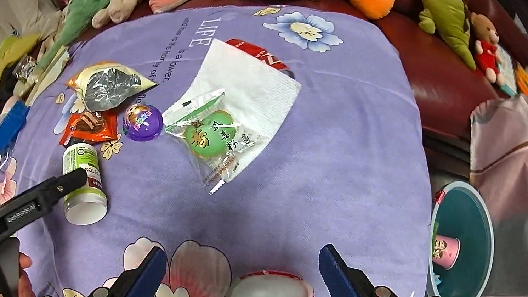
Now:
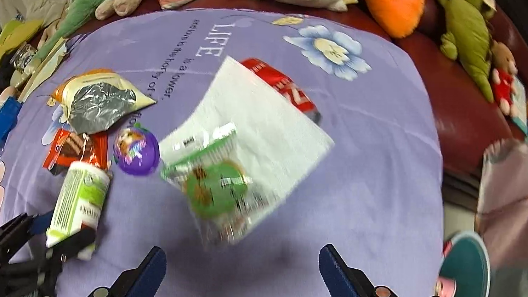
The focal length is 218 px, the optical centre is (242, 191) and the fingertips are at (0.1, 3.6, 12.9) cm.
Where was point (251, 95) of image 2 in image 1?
[234, 64]
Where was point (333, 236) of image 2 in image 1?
[318, 173]
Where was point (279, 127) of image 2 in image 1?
[258, 84]
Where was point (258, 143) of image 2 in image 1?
[243, 99]
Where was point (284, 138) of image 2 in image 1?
[263, 91]
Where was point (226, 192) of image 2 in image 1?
[219, 134]
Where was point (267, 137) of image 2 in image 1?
[250, 93]
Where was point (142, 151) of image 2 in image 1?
[148, 119]
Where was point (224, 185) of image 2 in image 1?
[217, 128]
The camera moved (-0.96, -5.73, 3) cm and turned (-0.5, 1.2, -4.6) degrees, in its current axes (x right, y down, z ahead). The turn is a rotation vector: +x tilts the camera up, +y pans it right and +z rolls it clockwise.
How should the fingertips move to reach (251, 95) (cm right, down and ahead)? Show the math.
In image 1: (234, 64)
Lens distortion: too large to triangulate
Estimated depth ≈ 17.4 cm
Right of the camera ≈ 0.8 cm
Down from the camera ≈ -8.2 cm
From the fingertips = (right, down, depth) − fingertips = (0.8, -8.2, 17.4) − (0.1, 3.6, 12.9) = (0.7, -11.8, 4.5) cm
Would the fingertips close on that exact spot? no
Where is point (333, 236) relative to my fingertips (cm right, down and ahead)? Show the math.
In image 1: (318, 173)
Lens distortion: too large to triangulate
Estimated depth ≈ 18.2 cm
Right of the camera ≈ 8.2 cm
Down from the camera ≈ 4.1 cm
From the fingertips = (right, down, depth) − fingertips = (8.2, 4.1, 18.2) − (0.1, 3.6, 12.9) = (8.1, 0.5, 5.3) cm
Would the fingertips close on that exact spot? no
